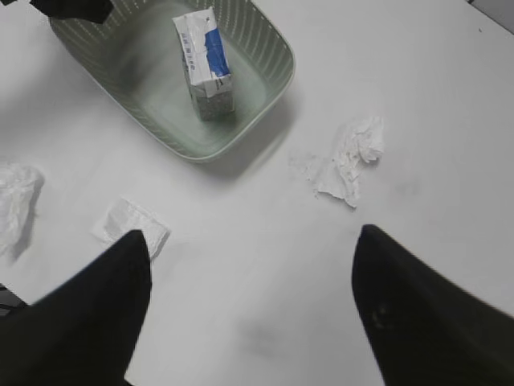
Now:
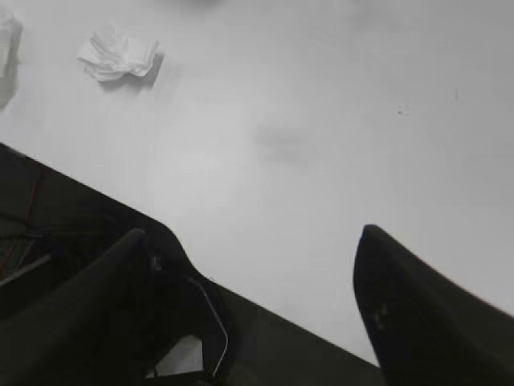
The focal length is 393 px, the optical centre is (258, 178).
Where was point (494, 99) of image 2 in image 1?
hidden
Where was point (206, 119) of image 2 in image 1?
[197, 303]
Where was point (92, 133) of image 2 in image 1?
hidden
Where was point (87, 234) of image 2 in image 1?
hidden
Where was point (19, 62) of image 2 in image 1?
[36, 215]
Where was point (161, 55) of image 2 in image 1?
[168, 234]
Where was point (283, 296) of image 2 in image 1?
out of view
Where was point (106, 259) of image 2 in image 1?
on the gripper
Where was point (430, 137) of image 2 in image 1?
hidden
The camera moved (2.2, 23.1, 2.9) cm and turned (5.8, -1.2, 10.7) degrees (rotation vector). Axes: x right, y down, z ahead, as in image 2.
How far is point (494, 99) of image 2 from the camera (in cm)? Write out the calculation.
In image 1: hidden, so can't triangulate
Depth by eye ≈ 36.1 cm
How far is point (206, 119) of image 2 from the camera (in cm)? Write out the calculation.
In image 1: (197, 303)
Lens distortion: small
With the camera's turn undone = (197, 303) rotated by (-5.8, 1.2, -10.7) degrees = (232, 357)
Shift in y = 357 − 119 = 238 px
Pixels from centre = 357 − 178 = 179 px
Depth = (focal length × move down − pixels from centre × move ahead) ÷ shift = (393 × 23.1 − 179 × 2.9) ÷ 238 = (9078.3 − 519.1) ÷ 238 = 8559.2 ÷ 238 = 36.0 cm
